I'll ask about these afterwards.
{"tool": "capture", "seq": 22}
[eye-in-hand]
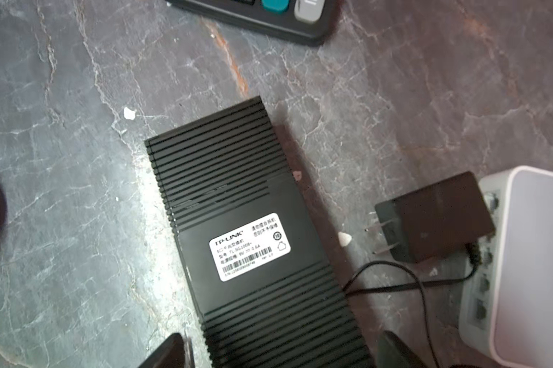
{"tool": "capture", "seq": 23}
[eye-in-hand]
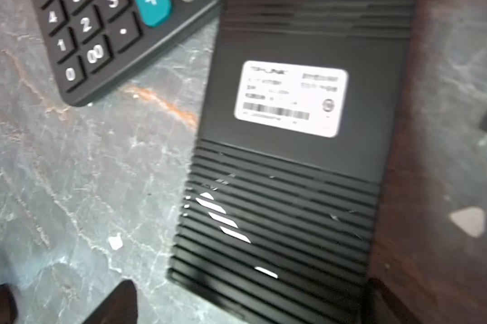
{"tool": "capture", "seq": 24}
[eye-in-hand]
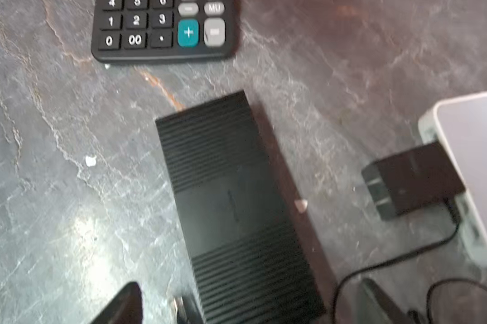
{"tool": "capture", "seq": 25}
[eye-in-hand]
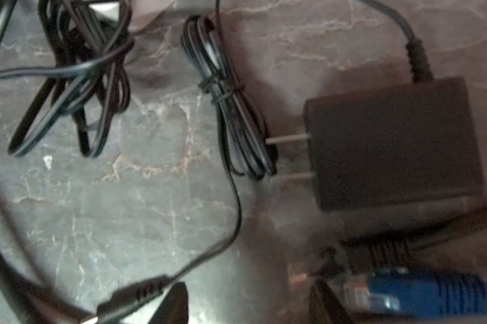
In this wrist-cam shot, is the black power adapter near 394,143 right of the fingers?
Yep.
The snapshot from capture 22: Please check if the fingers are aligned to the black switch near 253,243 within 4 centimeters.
Yep.
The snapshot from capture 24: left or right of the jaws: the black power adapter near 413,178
Right, judging by the image.
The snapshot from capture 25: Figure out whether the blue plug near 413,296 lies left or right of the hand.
It's right for the blue plug near 413,296.
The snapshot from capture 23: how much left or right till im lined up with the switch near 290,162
Maybe 1.6 centimeters to the right.
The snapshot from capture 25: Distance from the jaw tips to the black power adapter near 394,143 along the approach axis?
It's 2.1 centimeters.
